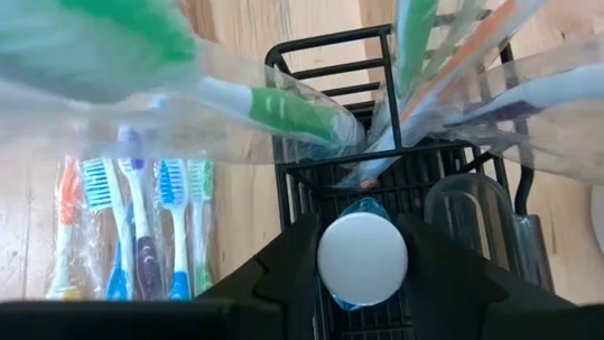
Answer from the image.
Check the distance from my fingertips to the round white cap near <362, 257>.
about 23 mm
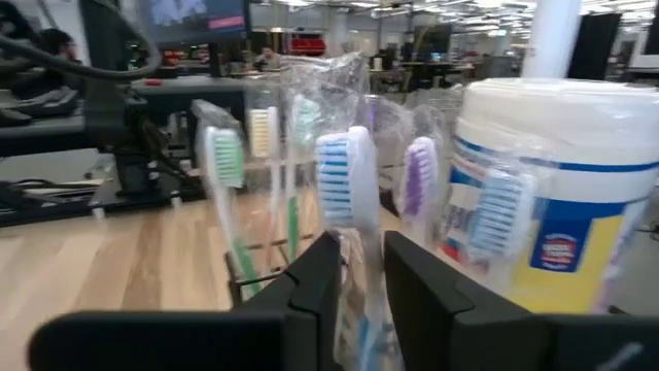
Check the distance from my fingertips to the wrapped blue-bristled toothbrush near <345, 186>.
about 26 mm
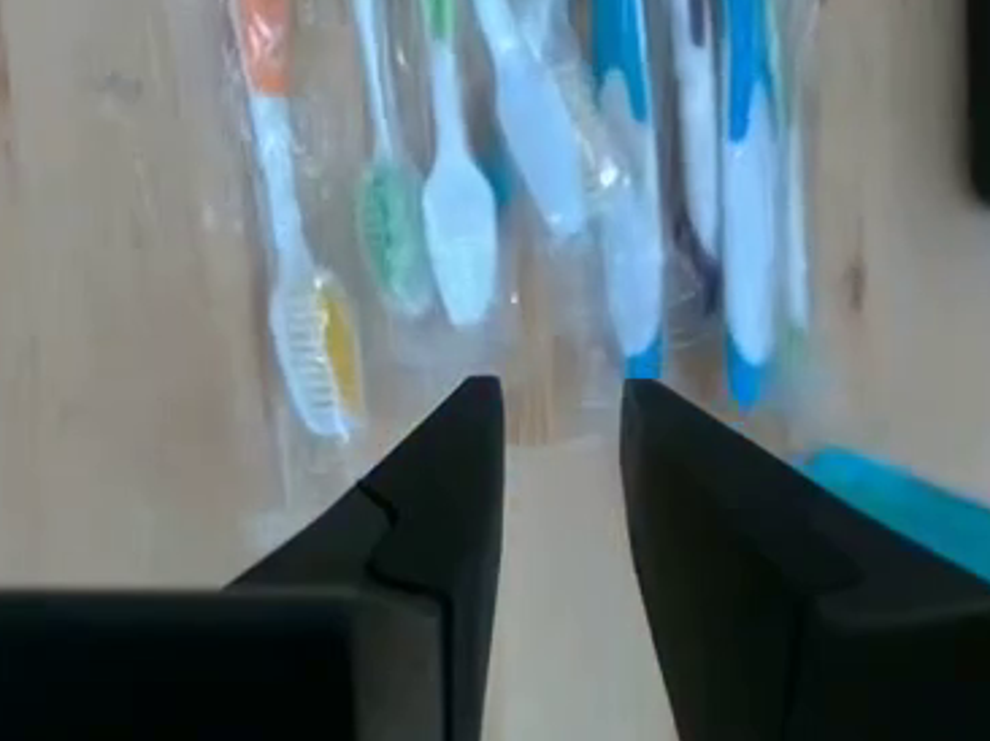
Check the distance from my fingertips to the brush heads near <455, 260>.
about 76 mm
